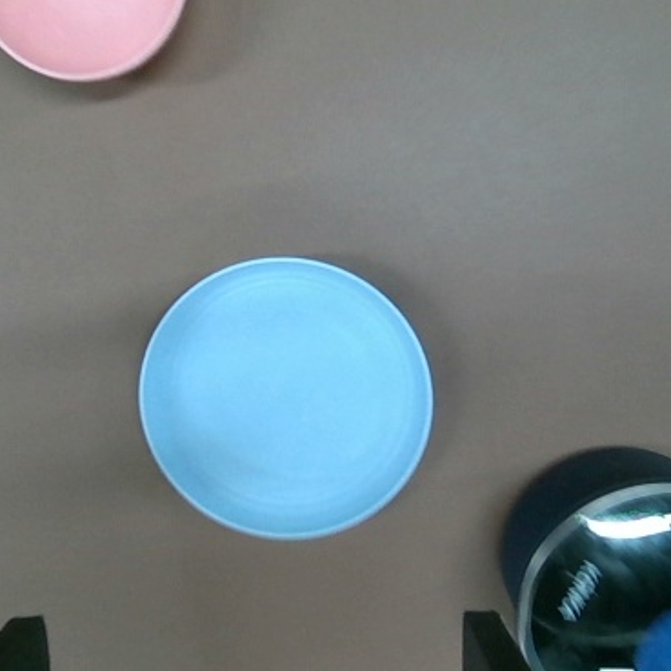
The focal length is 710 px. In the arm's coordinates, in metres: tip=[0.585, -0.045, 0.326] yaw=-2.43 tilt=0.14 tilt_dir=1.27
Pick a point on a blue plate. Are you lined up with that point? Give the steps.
Blue plate: at (288, 377)
Where the gripper would land: (338, 366)
Error right in the picture ≈ -0.035 m
Error up in the picture ≈ -0.008 m
Picture right, in the arm's axes = (cos(yaw), sin(yaw)) = (cos(-2.43), sin(-2.43)) = (-0.757, -0.653)
Picture up, in the arm's axes = (-sin(yaw), cos(yaw)) = (0.653, -0.757)
Move = error right × picture right + error up × picture up = -0.035 × (-0.757, -0.653) + (-0.008) × (0.653, -0.757) = (0.021, 0.029) m
Target = tip + move = (0.585, -0.045) + (0.021, 0.029) = (0.606, -0.016) m
Length of the move = √(0.021² + 0.029²) = 0.036 m
Lined up (within 0.02 m)? 0.036 ≥ 0.02, so no
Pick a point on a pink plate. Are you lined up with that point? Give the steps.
Pink plate: at (82, 4)
Where the gripper would land: (338, 366)
Error right in the picture ≈ -0.163 m
Error up in the picture ≈ 0.238 m
Picture right, in the arm's axes = (cos(yaw), sin(yaw)) = (cos(-2.43), sin(-2.43)) = (-0.757, -0.653)
Picture up, in the arm's axes = (-sin(yaw), cos(yaw)) = (0.653, -0.757)
Move = error right × picture right + error up × picture up = -0.163 × (-0.757, -0.653) + 0.238 × (0.653, -0.757) = (0.279, -0.074) m
Target = tip + move = (0.585, -0.045) + (0.279, -0.074) = (0.864, -0.119) m
Length of the move = √(0.279² + (-0.074)²) = 0.289 m
Lined up (within 0.02 m)? 0.289 ≥ 0.02, so no
